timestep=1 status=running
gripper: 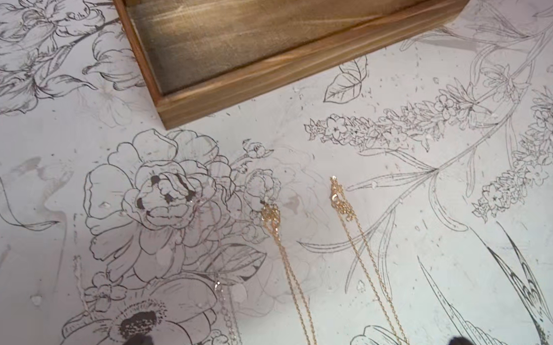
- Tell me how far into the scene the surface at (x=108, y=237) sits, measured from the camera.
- ~248 millimeters
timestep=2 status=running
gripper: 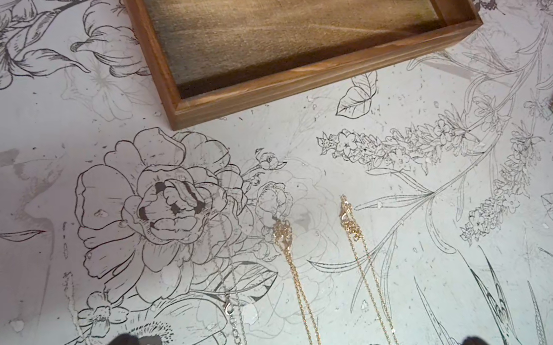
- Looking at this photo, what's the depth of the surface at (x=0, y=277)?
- ~202 millimeters
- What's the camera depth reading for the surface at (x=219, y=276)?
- ~233 millimeters
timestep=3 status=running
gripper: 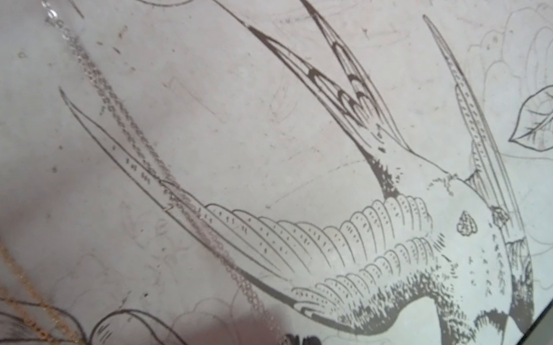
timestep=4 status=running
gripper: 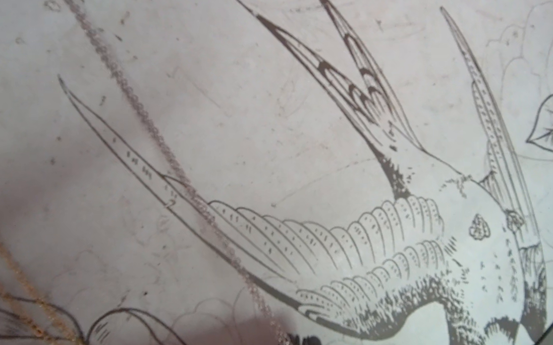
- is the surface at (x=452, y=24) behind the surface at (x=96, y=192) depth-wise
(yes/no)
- yes
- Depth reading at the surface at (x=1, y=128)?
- ~100 millimeters
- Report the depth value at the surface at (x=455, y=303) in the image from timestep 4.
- ~113 millimeters
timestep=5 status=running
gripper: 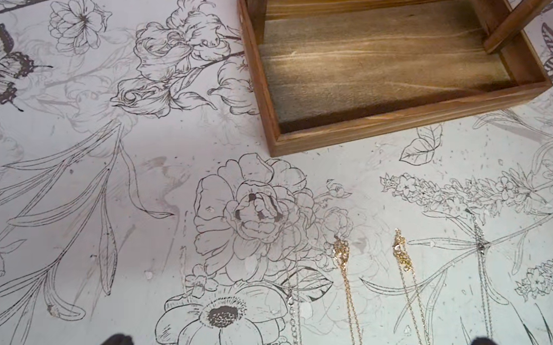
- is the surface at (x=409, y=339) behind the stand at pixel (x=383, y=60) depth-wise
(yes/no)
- no
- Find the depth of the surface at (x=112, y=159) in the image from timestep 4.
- ~103 millimeters
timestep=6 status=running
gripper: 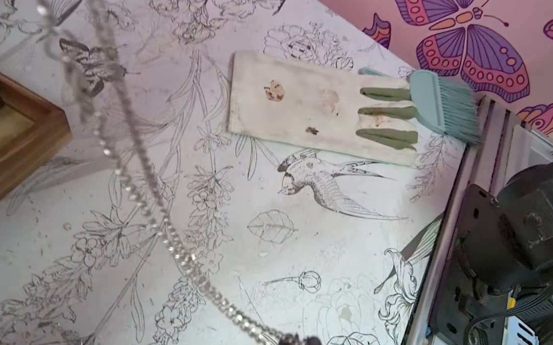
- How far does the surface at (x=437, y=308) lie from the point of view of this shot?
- ~323 millimeters
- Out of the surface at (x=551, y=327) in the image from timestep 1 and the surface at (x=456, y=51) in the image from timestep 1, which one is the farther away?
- the surface at (x=456, y=51) in the image from timestep 1
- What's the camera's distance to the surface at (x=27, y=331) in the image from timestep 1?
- ~228 millimeters
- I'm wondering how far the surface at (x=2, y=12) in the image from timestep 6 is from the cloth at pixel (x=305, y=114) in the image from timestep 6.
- ~349 millimeters
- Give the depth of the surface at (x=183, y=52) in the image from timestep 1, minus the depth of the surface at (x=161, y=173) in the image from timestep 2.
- 57 millimeters
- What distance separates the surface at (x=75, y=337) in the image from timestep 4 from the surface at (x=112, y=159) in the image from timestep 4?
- ~46 millimeters
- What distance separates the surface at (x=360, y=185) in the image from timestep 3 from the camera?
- ~118 millimeters
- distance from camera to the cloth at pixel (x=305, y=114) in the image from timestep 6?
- ~418 millimeters
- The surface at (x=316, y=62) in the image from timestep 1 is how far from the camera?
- ~282 millimeters
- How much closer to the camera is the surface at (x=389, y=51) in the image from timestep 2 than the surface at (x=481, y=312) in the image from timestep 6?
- 47 millimeters
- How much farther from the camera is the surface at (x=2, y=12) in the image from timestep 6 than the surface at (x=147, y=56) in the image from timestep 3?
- 279 millimeters
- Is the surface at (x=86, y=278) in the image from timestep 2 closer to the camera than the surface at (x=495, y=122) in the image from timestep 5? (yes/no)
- yes
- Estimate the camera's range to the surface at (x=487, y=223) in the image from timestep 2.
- ~307 millimeters
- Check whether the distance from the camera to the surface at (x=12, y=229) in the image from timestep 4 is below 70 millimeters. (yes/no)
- no
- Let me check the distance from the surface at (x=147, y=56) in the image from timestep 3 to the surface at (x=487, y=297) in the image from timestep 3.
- ~143 millimeters
